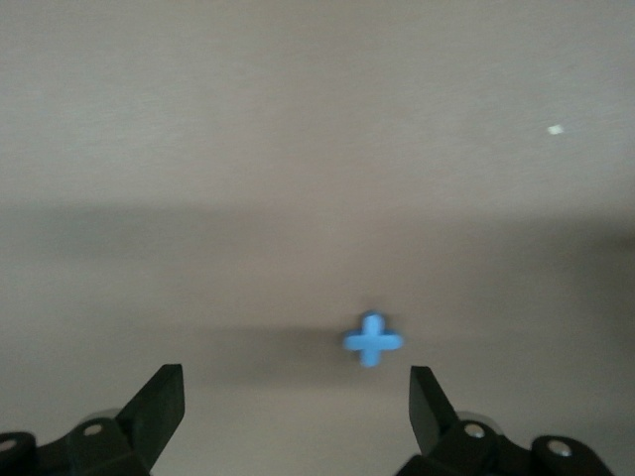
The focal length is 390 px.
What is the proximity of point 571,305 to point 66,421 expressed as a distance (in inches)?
11.98

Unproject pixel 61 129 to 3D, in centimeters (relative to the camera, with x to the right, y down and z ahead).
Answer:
(-13.8, -6.0, 20.3)

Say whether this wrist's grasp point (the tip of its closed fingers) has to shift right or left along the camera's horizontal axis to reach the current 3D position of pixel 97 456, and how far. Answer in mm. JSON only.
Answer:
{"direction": "left", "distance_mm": 43}

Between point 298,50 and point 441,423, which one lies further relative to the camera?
point 298,50

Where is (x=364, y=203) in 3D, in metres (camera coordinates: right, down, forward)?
(0.023, -0.020, 0.205)

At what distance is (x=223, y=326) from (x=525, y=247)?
0.172m

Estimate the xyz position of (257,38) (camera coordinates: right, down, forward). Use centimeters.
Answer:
(-3.2, -10.3, 19.2)

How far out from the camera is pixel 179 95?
0.198m

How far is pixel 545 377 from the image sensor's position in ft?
0.716

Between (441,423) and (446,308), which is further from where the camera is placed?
(446,308)

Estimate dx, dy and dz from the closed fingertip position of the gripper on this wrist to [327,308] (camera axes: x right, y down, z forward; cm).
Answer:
(1.4, -2.5, 5.1)

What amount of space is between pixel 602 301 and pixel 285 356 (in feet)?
0.588

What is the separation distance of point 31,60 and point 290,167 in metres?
0.144

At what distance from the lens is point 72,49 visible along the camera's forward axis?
196 mm

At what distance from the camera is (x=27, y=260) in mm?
216

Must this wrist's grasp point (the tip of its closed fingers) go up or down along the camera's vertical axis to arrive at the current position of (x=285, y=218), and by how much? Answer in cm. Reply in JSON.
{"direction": "up", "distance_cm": 7.5}

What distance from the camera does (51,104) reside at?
201 millimetres

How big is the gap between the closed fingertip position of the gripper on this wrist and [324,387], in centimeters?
6.5

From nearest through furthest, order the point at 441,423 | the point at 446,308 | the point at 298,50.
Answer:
the point at 441,423 < the point at 298,50 < the point at 446,308

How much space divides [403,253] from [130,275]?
153 mm

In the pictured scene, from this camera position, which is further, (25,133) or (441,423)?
(25,133)

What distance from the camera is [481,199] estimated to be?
20.3cm

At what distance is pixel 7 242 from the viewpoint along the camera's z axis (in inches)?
8.44

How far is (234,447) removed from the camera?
0.233m

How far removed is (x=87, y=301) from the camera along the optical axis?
0.719 feet

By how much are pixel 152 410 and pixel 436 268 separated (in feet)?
0.496

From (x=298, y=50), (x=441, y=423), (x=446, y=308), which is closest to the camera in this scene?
(x=441, y=423)
